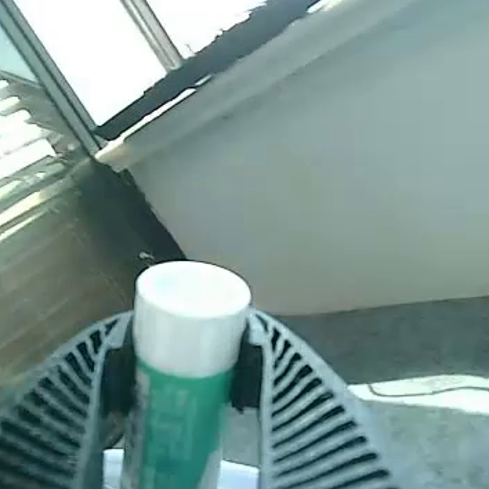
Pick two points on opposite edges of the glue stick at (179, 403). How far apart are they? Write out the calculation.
True size ≈ 1.7 cm
Endpoints: (134, 399), (225, 408)
Size in the image = √((225 - 134)² + (408 - 399)²) = 91 px
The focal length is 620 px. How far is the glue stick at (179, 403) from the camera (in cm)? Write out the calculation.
Distance = focal length · true size / size in the image = 620 · 1.7 / 91 = 11.6 cm
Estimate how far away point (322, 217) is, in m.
0.609
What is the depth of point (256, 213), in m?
0.665
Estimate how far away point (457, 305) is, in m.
0.552
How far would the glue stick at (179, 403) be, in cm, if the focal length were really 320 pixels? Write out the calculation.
Distance = focal length · true size / size in the image = 320 · 1.7 / 91 = 6.0 cm
